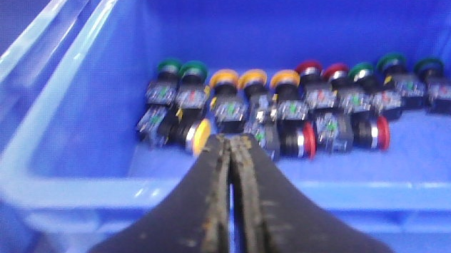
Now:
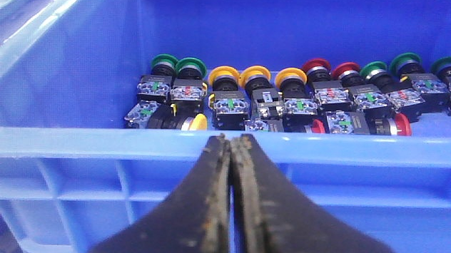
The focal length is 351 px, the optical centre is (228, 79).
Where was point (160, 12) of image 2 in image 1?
[164, 20]
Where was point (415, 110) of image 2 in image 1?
[396, 110]
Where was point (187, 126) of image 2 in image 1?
[192, 132]
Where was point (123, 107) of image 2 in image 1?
[133, 116]
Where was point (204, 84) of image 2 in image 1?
[206, 87]
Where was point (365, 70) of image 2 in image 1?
[353, 71]
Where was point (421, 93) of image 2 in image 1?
[402, 94]
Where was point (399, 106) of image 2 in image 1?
[381, 109]
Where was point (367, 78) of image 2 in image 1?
[355, 80]
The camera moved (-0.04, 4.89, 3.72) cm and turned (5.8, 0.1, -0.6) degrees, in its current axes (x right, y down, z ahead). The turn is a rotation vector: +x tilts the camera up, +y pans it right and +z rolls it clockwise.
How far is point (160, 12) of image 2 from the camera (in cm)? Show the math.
Same point in image 1: (164, 20)
Lens distortion: small
Without the rotation = (164, 20) rotated by (-5.8, -0.1, 0.6) degrees = (165, 55)
Shift in y = 55 − 12 = 43 px
Pixels from centre = 55 − 79 = -24 px
Depth = (focal length × move down − pixels from centre × move ahead) / shift = (351 × 4.89 − (-24) × 3.72) / 43 = (1716.39 − (-89.28)) / 43 = 1805.67 / 43 = 42.0 cm
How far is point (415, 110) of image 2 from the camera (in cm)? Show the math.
Same point in image 1: (396, 110)
Lens distortion: small
Without the rotation = (396, 110) rotated by (-5.8, -0.1, 0.6) degrees = (397, 148)
Shift in y = 148 − 110 = 38 px
Pixels from centre = 148 − 79 = 69 px
Depth = (focal length × move down − pixels from centre × move ahead) / shift = (351 × 4.89 − 69 × 3.72) / 38 = (1716.39 − 256.68) / 38 = 1459.71 / 38 = 38.4 cm
